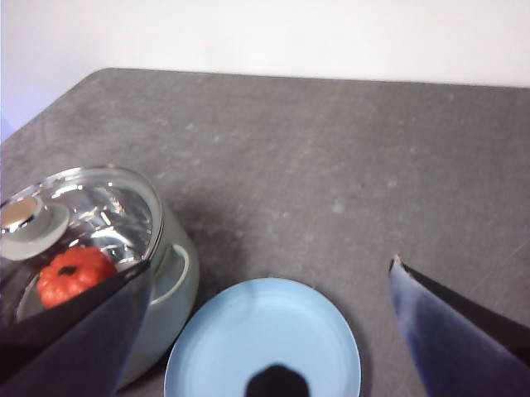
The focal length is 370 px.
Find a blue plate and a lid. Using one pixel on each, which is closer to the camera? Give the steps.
Blue plate: at (263, 322), depth: about 43.2 cm
Lid: at (105, 208), depth: about 49.1 cm
Compare the depths: 43.2 < 49.1
Answer: blue plate
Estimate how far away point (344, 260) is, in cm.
47.0
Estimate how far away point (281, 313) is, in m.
0.43
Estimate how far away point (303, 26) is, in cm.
71.8
